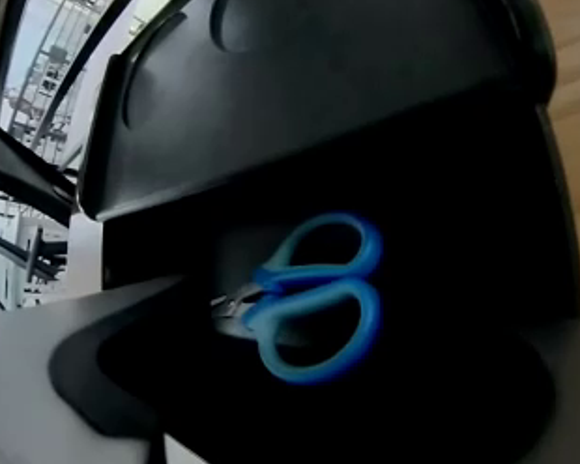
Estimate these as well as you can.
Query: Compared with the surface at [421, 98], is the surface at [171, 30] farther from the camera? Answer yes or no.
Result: yes
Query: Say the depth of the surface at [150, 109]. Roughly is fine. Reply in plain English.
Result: Around 14 cm.
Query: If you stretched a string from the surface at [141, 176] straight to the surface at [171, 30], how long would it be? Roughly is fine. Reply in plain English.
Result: Roughly 9 cm in a straight line.
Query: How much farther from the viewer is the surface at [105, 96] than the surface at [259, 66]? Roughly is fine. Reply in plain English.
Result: The surface at [105, 96] sits 8 cm further back.
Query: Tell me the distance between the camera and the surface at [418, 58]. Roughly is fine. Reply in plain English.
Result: I'd say 6 cm.
